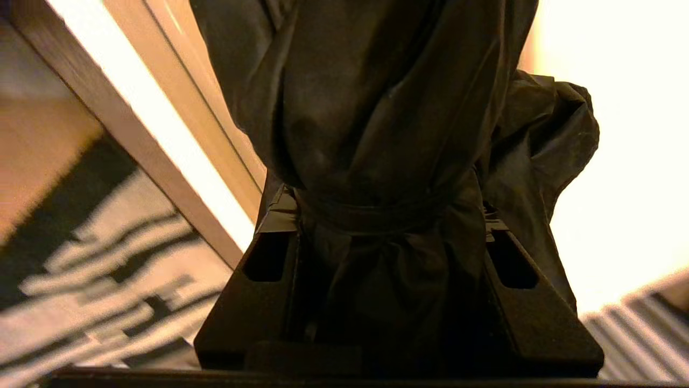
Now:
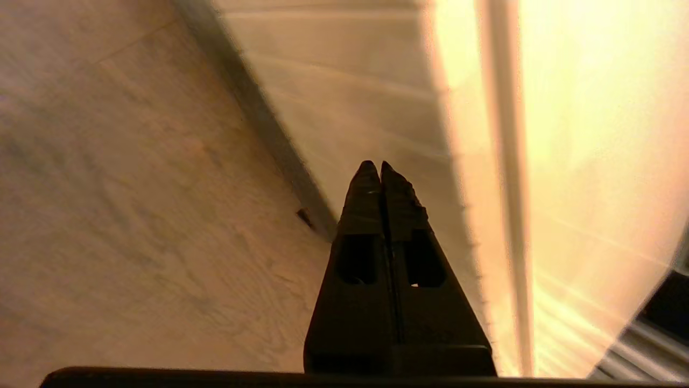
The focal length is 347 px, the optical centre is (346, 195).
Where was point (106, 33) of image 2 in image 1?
out of view
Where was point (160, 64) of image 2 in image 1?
out of view
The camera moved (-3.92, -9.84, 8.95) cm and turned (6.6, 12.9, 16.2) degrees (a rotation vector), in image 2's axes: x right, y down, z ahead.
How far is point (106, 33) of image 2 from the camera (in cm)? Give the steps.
In image 1: out of view, so can't triangulate
Depth ≈ 42.5 cm
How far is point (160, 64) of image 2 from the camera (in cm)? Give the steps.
In image 1: out of view, so can't triangulate
Depth ≈ 46.7 cm
